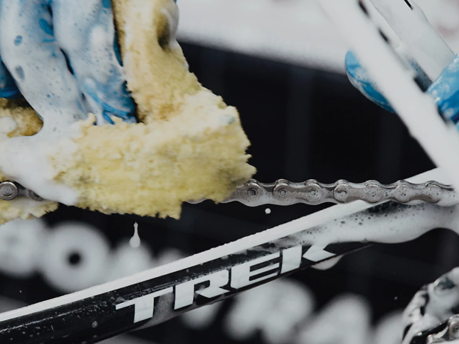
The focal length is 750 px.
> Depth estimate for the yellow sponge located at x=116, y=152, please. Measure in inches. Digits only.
11.2
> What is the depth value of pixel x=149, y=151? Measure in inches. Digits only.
11.1
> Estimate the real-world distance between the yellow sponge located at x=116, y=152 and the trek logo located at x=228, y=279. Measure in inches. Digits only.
3.2
